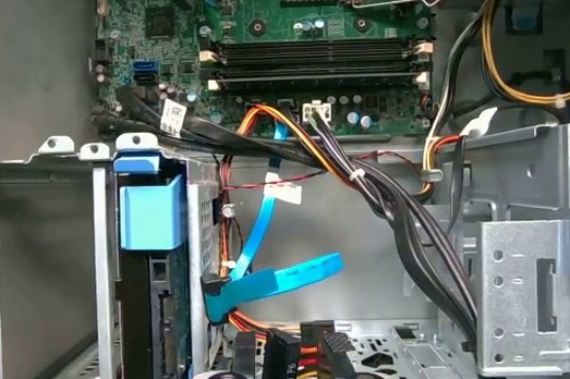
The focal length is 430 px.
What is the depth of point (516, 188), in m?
0.203
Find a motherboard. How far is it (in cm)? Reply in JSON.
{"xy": [226, 16], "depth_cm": 31.4}
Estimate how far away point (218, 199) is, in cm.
25.3
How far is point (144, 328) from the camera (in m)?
0.182
